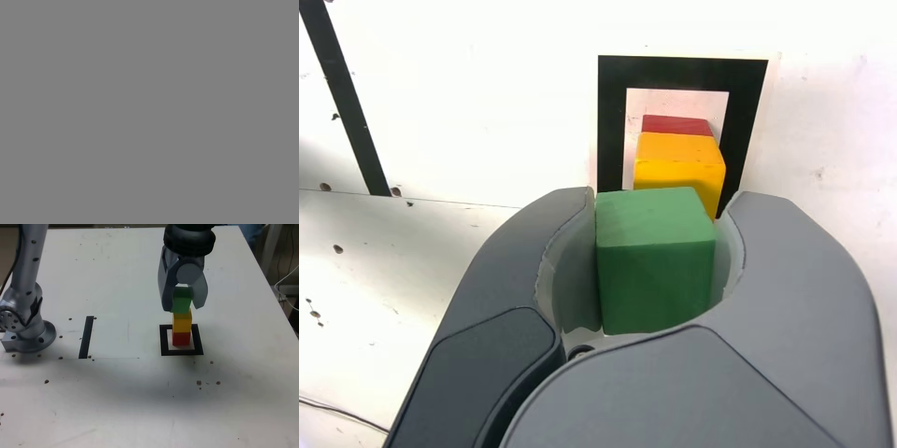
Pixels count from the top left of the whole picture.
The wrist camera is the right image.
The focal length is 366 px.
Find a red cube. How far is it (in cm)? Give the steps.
Position in the image: (677, 123)
Edges: (642, 123), (711, 127)
Size in the image = √((711 − 642)² + (127 − 123)²) = 69 px
Physical size ≈ 4.0 cm
Distance from the camera = focal length × physical size / size in the image = 366 × 4.0 / 69 = 21.2 cm
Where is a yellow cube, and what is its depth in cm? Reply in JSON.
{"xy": [678, 174], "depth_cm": 16.3}
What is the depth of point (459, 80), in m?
0.24
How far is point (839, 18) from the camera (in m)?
0.19
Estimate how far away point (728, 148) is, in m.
0.23
